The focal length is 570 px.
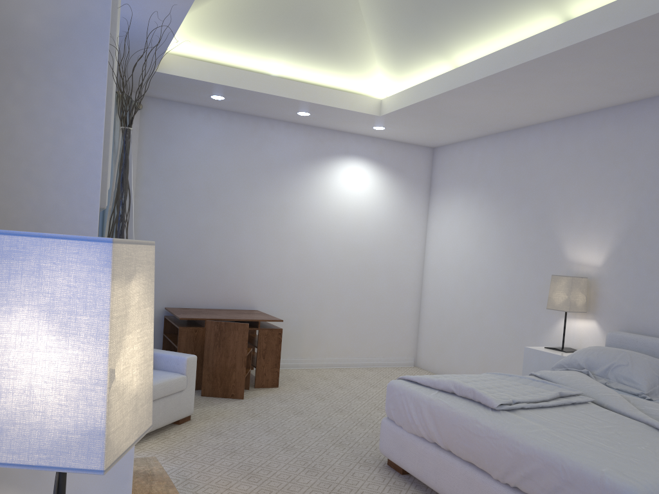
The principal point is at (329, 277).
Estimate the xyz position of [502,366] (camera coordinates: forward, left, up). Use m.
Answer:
(5.28, -1.61, -0.83)

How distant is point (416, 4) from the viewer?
13.3 feet

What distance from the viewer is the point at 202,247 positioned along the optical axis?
5429 mm

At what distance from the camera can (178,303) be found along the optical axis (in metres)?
5.37

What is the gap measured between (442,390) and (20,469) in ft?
7.42

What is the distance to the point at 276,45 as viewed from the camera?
462cm

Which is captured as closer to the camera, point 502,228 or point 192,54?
point 192,54

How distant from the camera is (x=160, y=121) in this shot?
17.0ft

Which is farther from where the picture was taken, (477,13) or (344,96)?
(344,96)

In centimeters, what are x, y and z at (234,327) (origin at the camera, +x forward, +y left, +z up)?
(453, 75, -39)

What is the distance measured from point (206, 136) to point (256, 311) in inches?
68.4

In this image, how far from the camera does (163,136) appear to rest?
5211mm

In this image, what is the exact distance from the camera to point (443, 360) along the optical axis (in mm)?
6093

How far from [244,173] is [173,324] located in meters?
1.65

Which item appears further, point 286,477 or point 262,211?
point 262,211

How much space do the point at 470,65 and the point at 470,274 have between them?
7.56 ft

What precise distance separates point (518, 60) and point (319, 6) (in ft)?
5.34

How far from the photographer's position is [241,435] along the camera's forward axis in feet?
12.0

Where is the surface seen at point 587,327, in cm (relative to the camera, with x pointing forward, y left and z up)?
(446, -202, -39)

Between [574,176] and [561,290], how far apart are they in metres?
0.99

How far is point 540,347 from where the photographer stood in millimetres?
4543

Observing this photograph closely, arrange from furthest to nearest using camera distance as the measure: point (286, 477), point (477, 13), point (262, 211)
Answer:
point (262, 211)
point (477, 13)
point (286, 477)

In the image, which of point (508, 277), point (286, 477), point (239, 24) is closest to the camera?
point (286, 477)
